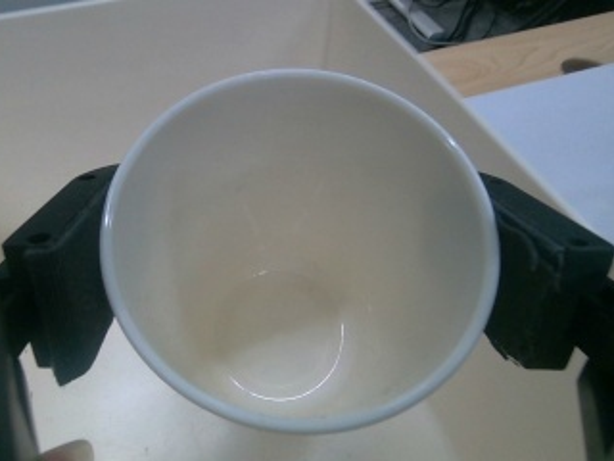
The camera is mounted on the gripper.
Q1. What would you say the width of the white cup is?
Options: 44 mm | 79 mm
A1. 79 mm

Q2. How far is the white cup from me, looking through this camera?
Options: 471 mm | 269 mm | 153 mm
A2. 153 mm

